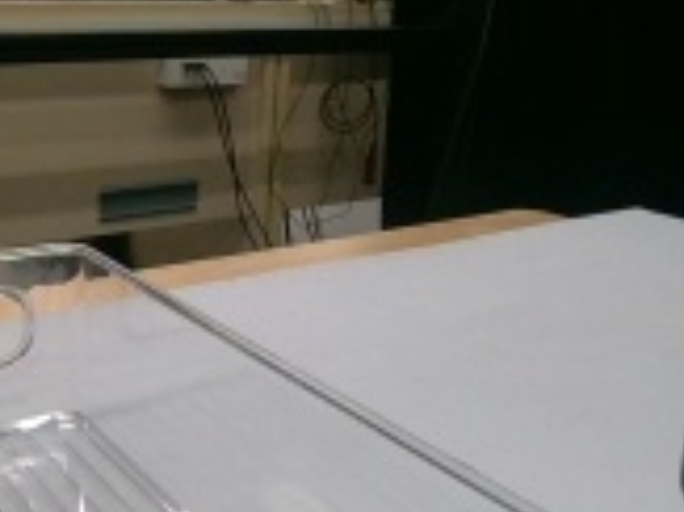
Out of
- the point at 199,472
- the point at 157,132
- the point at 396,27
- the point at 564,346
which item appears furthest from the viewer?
the point at 157,132

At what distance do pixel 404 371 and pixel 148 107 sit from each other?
4.243ft

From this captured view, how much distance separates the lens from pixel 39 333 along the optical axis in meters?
0.314

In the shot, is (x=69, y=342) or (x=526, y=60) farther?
(x=526, y=60)

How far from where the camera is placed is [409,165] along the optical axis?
1.728m

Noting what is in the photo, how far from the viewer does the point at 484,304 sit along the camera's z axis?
21.27 inches

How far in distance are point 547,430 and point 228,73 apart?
1.412 m

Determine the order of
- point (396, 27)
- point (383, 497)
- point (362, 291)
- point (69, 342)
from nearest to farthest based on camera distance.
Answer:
point (383, 497) < point (69, 342) < point (362, 291) < point (396, 27)

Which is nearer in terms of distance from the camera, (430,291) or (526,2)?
(430,291)

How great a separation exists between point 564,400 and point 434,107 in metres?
1.306

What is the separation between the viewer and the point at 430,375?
1.439 feet

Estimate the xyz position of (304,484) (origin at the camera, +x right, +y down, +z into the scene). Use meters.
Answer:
(-0.011, 0.062, 0.247)

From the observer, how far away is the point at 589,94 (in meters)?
1.746

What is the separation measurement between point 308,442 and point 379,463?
0.089ft

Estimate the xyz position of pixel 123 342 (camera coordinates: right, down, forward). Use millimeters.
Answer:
(-78, 31, 319)

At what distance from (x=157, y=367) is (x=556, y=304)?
30.8cm

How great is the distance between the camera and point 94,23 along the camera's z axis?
150.5 centimetres

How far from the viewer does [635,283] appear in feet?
1.955

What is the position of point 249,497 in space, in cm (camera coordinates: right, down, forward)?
(-2.8, 7.2, 27.0)

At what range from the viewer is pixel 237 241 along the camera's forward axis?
1.895 metres

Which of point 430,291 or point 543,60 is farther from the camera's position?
point 543,60

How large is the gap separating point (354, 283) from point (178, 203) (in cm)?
124.0

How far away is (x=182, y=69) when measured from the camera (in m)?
1.638
